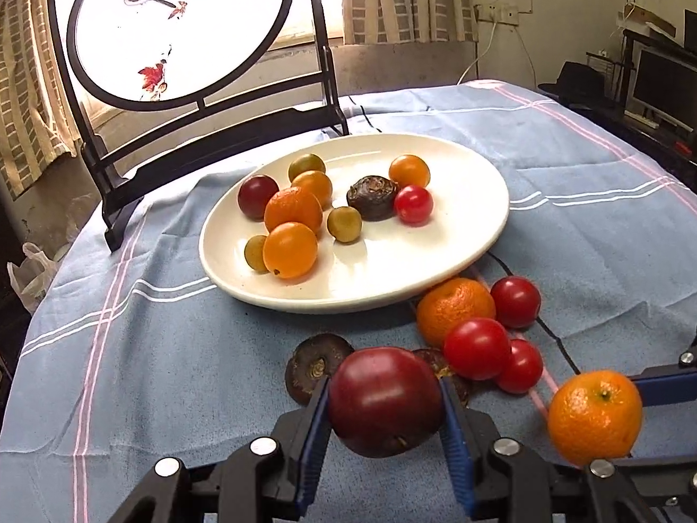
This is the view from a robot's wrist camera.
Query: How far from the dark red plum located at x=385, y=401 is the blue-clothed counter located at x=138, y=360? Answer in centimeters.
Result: 19.8 cm
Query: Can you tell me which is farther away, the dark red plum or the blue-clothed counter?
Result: the blue-clothed counter
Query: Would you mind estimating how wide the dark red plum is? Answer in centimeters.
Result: 3.6 cm
